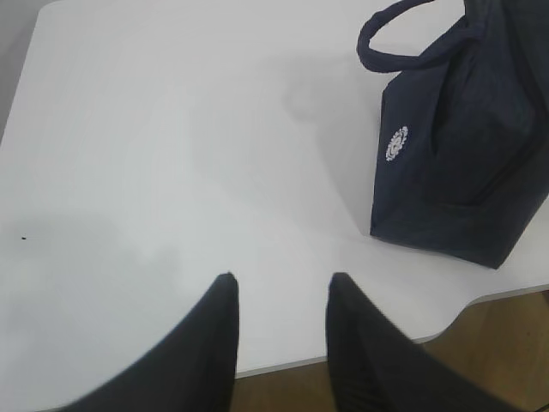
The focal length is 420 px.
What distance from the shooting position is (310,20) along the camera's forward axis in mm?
636

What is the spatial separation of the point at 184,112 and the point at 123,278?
21.8 centimetres

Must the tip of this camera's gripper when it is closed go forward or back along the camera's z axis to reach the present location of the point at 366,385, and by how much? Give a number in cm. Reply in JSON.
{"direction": "back", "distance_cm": 4.4}

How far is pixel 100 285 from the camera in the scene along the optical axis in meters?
0.38

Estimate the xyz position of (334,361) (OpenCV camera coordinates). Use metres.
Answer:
(0.015, 0.042, 0.106)

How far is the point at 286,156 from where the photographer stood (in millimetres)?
478

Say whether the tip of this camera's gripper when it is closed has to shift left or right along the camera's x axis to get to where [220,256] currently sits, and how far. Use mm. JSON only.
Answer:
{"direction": "left", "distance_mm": 54}

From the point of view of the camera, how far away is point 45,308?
0.36 m

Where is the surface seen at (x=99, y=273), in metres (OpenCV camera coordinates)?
(-0.158, 0.074, 0.386)

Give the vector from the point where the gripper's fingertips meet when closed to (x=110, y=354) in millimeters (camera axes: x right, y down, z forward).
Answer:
(-136, 97, 225)

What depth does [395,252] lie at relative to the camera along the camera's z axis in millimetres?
411

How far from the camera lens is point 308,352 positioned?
13.92 inches

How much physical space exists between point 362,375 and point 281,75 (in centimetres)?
51.8

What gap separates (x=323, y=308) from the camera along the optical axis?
376 millimetres

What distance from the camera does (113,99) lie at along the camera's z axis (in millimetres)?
519

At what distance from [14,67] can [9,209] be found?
237 millimetres

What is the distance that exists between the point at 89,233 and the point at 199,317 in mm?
355

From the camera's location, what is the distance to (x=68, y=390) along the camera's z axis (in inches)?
12.85

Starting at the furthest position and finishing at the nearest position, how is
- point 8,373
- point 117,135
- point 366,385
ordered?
point 117,135, point 8,373, point 366,385

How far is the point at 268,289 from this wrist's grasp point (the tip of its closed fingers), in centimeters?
27.0

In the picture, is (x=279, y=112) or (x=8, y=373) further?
(x=279, y=112)

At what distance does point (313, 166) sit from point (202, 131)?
0.14m

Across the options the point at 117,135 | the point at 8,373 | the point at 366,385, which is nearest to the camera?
the point at 366,385

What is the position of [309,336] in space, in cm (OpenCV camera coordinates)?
(3.0, 12.3, 36.1)

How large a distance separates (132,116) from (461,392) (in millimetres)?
496

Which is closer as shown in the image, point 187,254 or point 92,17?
point 187,254

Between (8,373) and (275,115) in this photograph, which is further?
(275,115)
